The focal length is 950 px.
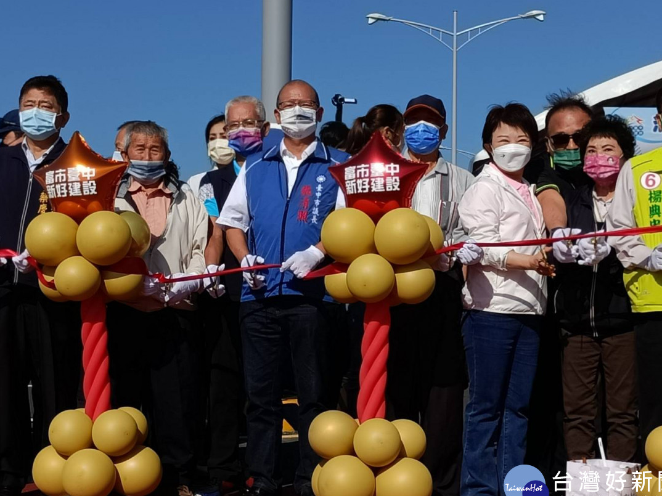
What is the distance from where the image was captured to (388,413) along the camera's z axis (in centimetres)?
532

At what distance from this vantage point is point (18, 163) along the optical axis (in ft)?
18.3

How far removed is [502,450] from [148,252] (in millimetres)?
2236

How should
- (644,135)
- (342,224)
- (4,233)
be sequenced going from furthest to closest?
(644,135)
(4,233)
(342,224)

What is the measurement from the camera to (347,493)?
4412 millimetres

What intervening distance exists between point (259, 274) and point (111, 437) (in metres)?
1.14

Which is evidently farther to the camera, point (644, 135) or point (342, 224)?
point (644, 135)

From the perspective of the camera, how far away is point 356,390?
739cm

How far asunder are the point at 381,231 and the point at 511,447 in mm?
1410

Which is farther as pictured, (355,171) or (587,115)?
(587,115)

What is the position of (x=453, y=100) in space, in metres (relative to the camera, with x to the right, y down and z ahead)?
(3.70, -4.43, 28.71)

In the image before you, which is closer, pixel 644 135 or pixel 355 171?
pixel 355 171

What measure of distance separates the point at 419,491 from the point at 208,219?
6.81ft

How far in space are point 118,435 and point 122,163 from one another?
1396 mm

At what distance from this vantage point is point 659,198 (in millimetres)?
4839

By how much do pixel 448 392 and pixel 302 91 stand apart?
72.9 inches

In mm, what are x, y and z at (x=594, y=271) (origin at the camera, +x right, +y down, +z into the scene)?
(1428, 127, 5189)

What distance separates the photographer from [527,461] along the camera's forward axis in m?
5.49

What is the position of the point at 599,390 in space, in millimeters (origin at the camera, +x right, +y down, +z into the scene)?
(1480, 788, 5283)

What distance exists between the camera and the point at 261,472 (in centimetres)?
529

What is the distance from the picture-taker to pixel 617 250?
494cm

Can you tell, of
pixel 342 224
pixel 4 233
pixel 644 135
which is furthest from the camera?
pixel 644 135

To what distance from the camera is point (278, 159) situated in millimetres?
5370
